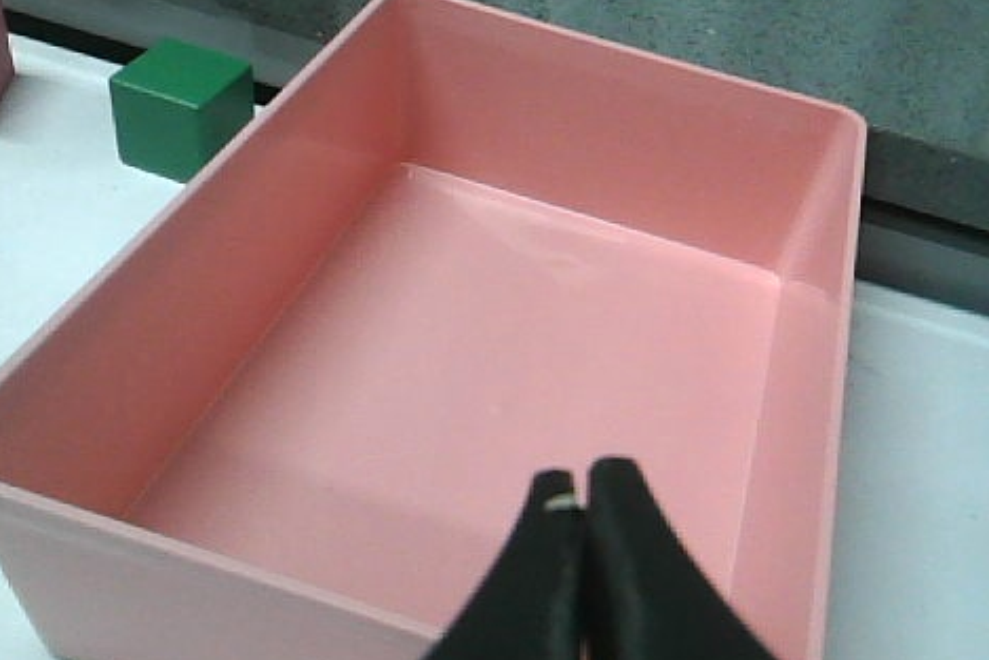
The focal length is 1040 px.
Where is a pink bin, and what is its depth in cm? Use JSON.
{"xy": [505, 247], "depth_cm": 52.2}
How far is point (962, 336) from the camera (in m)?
0.539
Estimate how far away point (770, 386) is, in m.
0.465
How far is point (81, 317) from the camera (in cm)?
31.6
